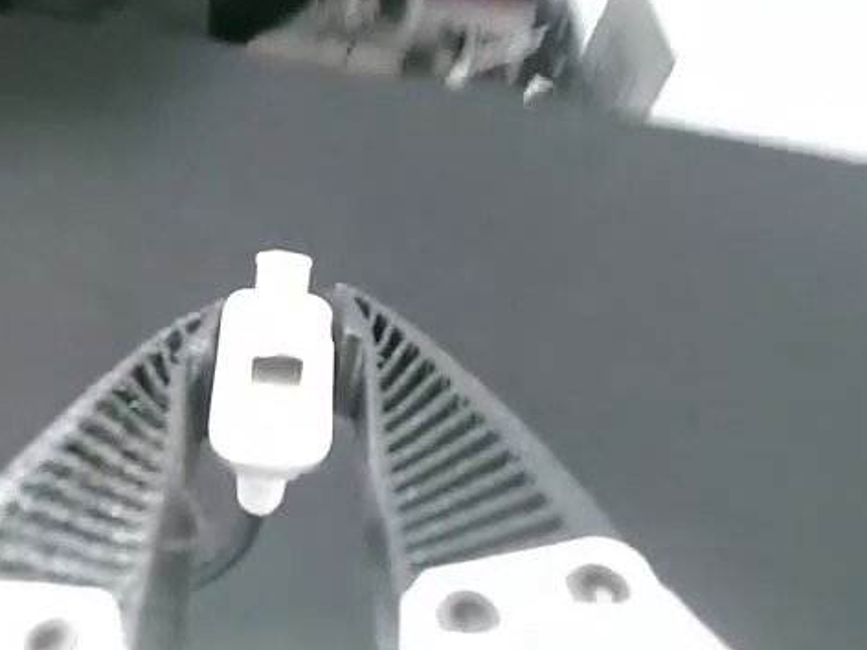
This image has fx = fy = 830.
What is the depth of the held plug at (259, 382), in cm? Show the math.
Real size ≈ 1.7 cm
Opposite edges: (213, 379), (334, 387)
Size in the image = √((334 − 213)² + (387 − 379)²) = 121 px
Distance from the camera = focal length × real size / size in the image = 830 × 1.7 / 121 = 11.7 cm
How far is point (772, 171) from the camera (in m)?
0.410
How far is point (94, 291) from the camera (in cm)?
30.9
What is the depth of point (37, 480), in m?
0.089
